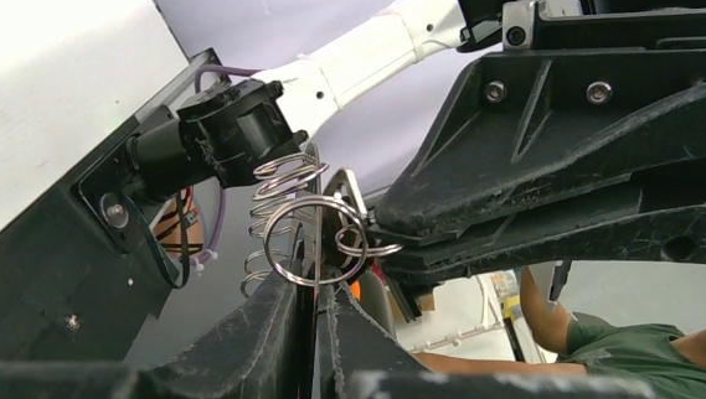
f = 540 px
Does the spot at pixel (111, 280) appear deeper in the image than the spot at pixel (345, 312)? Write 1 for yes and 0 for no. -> 1
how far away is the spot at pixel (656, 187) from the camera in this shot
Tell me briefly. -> Close to 0.144 m.
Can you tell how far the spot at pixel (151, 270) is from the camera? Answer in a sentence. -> That's 0.454 m.
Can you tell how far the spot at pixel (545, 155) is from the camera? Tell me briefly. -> 0.133 m from the camera.
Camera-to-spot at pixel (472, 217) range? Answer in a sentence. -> Its depth is about 0.123 m.
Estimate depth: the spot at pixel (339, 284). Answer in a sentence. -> It's 0.121 m away.
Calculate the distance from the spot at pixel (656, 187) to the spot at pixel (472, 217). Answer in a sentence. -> I get 0.057 m.
